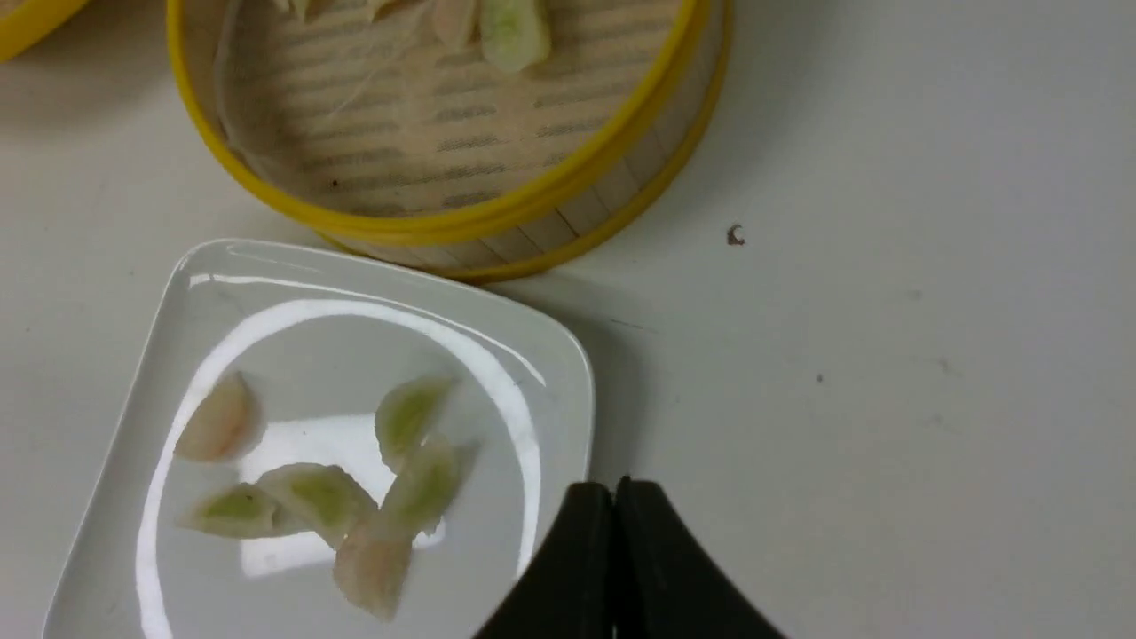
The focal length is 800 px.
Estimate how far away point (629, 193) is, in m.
0.360
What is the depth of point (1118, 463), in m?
0.330
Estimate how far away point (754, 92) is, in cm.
39.8
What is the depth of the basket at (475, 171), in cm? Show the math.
Real size ≈ 10.4 cm
Edge pixels: (449, 51), (449, 277)
Size in pixels = 277 - 51 = 226 px
Distance = focal length · real size / size in pixels = 800 · 10.4 / 226 = 36.8 cm
